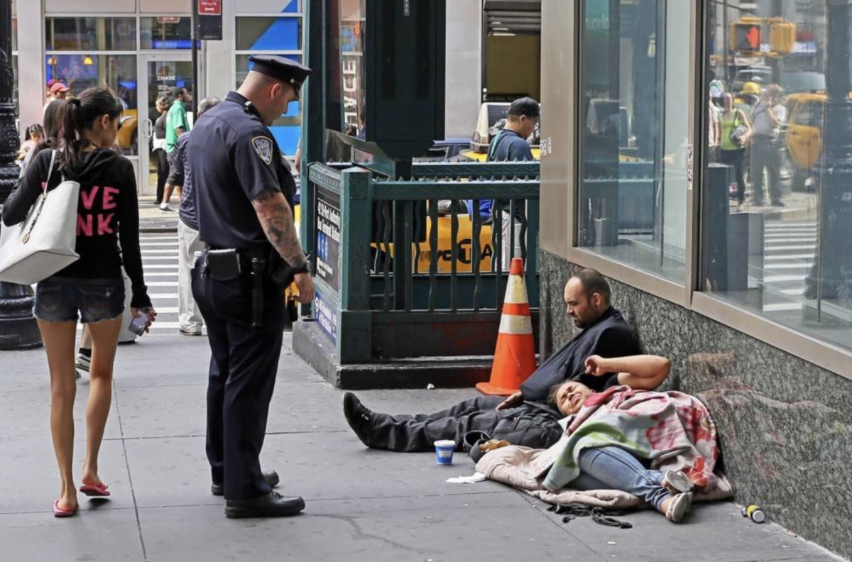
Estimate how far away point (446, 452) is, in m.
11.289
